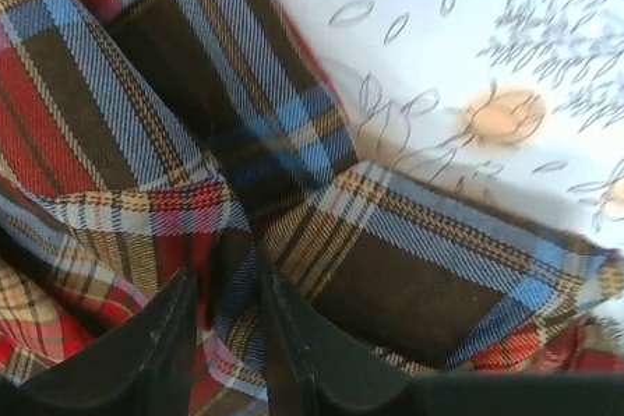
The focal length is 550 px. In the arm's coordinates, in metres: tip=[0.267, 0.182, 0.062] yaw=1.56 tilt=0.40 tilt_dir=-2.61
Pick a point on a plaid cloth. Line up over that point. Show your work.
Plaid cloth: at (57, 105)
Where the gripper would land: (230, 274)
Error right in the image: about -0.043 m
Error up in the image: about 0.047 m
Image right, in the arm's axes = (cos(yaw), sin(yaw)) = (cos(1.56), sin(1.56)) = (0.011, 1.000)
Image up, in the arm's axes = (-sin(yaw), cos(yaw)) = (-1.000, 0.011)
Move = error right * image right + error up * image up = -0.043 * (0.011, 1.000) + 0.047 * (-1.000, 0.011) = (-0.047, -0.042) m
New position = tip + move = (0.267, 0.182) + (-0.047, -0.042) = (0.220, 0.140) m
Length of the move = sqrt((-0.047)^2 + (-0.042)^2) = 0.063 m
Lined up before the move (within 0.02 m)? 0.063 >= 0.02, so no
